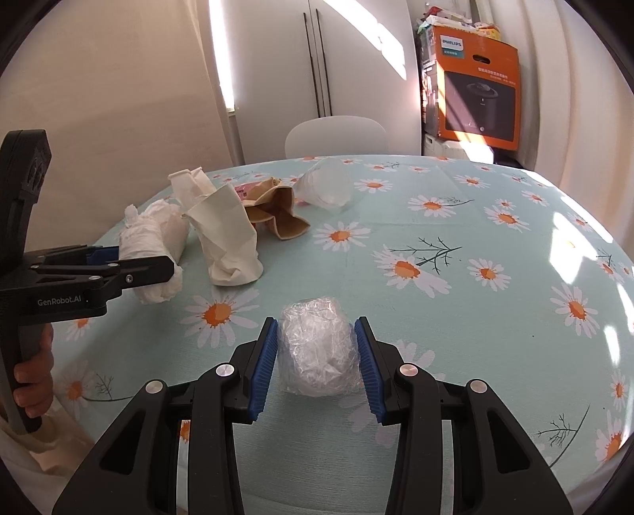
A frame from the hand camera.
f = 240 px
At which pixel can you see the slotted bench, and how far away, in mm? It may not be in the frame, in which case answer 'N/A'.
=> N/A
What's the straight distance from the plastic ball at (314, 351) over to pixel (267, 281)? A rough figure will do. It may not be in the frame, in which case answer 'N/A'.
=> 101 mm
